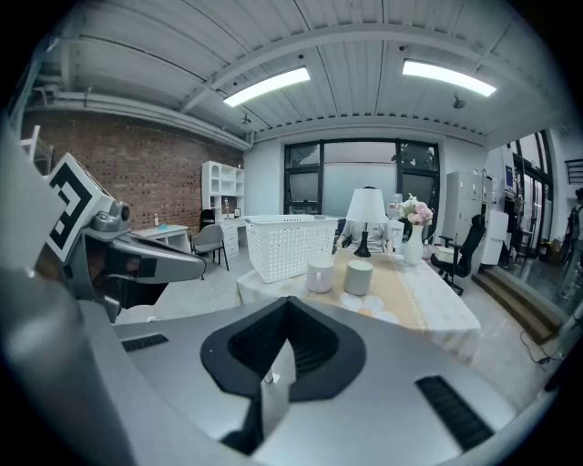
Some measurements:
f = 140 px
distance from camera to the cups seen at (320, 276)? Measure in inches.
14.5
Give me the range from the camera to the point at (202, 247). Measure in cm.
177.8
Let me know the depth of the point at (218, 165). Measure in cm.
246.7
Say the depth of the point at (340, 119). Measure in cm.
224.5
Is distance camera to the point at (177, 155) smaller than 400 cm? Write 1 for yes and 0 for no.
1
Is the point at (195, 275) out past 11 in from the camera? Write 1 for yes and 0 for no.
0
